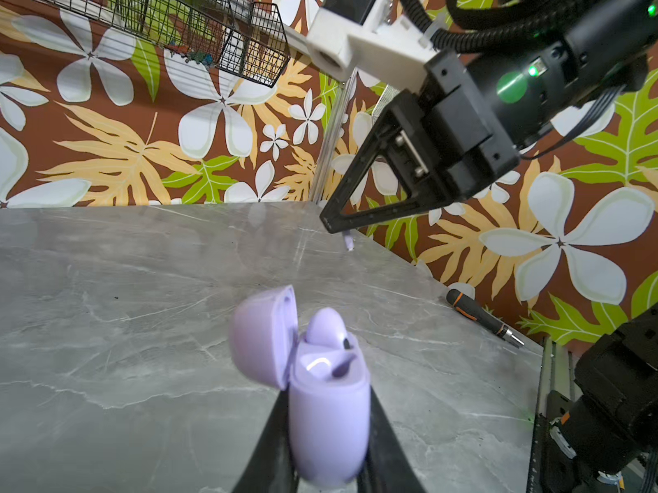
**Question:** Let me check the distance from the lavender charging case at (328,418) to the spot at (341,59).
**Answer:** My estimate is 7.2 inches.

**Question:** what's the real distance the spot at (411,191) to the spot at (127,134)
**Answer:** About 22.7 inches.

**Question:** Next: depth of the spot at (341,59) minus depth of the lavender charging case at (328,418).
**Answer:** 4.3 inches more distance.

